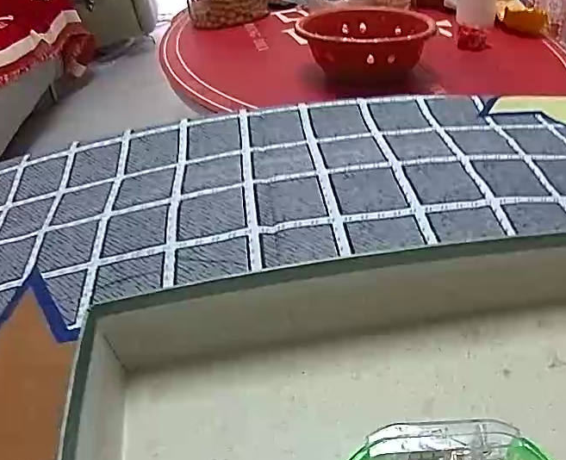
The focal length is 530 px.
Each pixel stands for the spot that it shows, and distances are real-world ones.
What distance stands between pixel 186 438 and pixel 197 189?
0.506 ft

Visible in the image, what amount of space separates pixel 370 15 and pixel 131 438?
0.716 meters

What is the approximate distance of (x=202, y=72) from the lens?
0.784m

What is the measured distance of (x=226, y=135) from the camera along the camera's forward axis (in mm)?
338

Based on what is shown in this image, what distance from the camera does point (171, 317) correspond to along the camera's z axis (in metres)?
0.177

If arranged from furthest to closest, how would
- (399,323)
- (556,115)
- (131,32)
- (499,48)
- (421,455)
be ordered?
(131,32)
(499,48)
(556,115)
(399,323)
(421,455)

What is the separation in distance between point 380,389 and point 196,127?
0.776 ft

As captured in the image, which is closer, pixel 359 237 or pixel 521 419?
pixel 521 419

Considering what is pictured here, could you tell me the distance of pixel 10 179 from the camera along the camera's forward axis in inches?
13.40

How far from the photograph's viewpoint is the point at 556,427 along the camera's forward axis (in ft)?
0.487

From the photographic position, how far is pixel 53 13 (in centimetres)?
175.4

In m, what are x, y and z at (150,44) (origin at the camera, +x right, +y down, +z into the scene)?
(-0.631, -0.926, 2.428)

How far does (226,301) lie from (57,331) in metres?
0.091

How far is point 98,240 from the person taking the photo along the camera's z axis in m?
0.265

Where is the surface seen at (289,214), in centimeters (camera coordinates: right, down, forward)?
(0.3, -0.7, 25.8)

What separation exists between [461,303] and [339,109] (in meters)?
0.199

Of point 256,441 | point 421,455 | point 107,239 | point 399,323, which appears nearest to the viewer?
point 421,455

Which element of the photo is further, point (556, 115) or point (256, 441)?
point (556, 115)

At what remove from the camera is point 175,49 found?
2.981 ft

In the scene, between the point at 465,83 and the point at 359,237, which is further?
the point at 465,83

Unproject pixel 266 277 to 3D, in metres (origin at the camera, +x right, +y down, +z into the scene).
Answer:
(-0.005, 0.016, 0.177)

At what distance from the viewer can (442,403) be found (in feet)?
0.532
